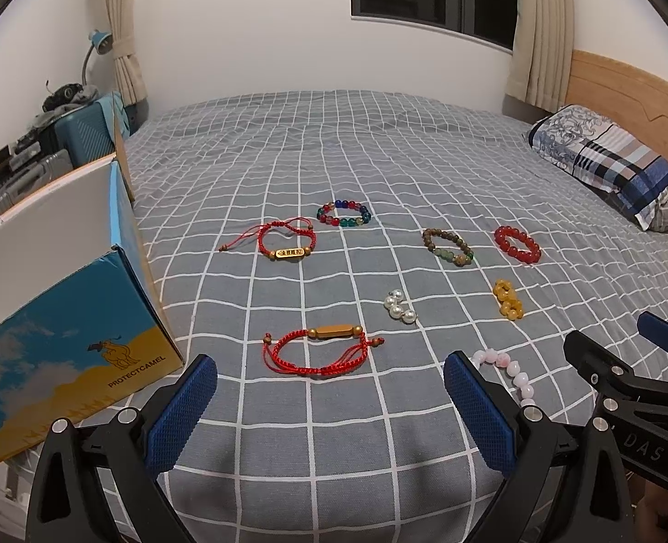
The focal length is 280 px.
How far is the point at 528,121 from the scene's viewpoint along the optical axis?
1.083 metres

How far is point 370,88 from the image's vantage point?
1.032 meters

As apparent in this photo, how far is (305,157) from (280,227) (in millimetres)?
305

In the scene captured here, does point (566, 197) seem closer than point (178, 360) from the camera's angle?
No

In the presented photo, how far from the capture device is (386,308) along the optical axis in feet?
0.800

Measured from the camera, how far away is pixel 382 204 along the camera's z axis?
385 mm

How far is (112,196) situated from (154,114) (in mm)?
1282

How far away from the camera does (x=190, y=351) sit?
19.8 cm

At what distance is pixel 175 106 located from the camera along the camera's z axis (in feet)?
3.237

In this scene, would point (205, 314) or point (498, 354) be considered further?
point (205, 314)

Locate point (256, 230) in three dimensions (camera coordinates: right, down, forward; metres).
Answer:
(-0.093, -0.050, 0.327)

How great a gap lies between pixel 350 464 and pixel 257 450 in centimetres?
5.9

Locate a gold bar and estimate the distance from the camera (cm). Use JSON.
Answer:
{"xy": [335, 331], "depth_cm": 21.9}

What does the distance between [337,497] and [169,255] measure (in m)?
0.294

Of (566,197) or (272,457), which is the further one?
(566,197)

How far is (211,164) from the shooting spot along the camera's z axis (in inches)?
22.20

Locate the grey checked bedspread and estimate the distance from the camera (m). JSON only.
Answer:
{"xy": [332, 438], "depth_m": 0.153}

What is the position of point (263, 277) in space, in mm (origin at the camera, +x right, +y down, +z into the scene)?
(-69, 6, 270)

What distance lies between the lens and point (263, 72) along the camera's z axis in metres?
0.952
